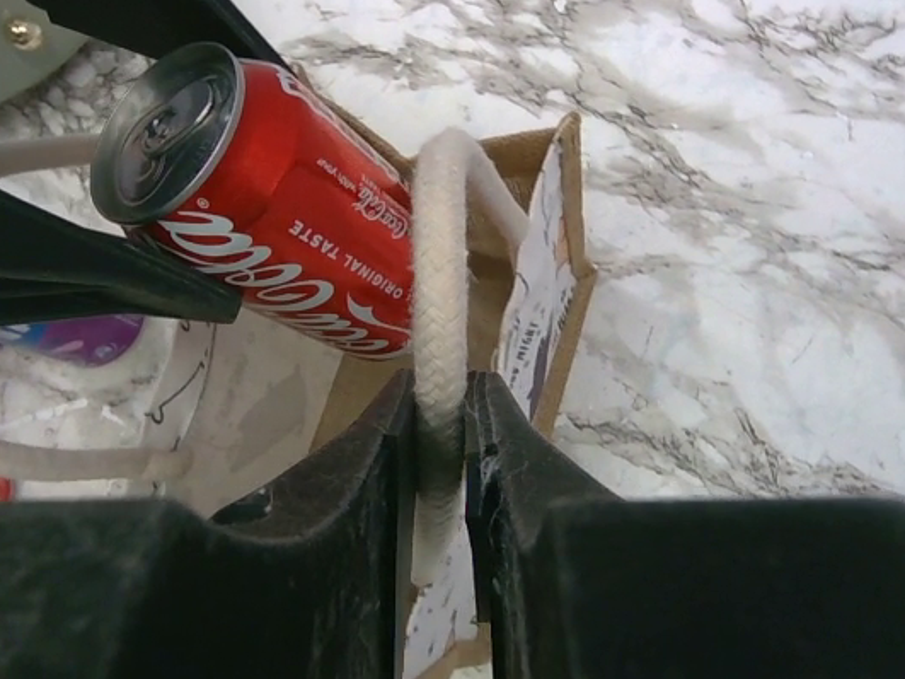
Prompt: Along the approach axis only, how far from the fingertips to the red can at column 224, row 164? In mm, please. Say it as you would aloud.
Response: forty-seven millimetres

Prompt: Along the approach axis only, how far from the fingertips to the purple Fanta can at column 94, row 340? In mm, please. Say it as you would aloud.
Response: one hundred fifty-one millimetres

Prompt: Check: the purple Fanta can at column 94, row 340 lies to the left of the end effector? Write 1 for yes and 0 for no.
Response: 1

Prompt: For this frame, decide whether the end effector is aligned with the red can at column 224, row 164 to within 30 millimetres. Write 1 for yes and 0 for no.
Response: 0

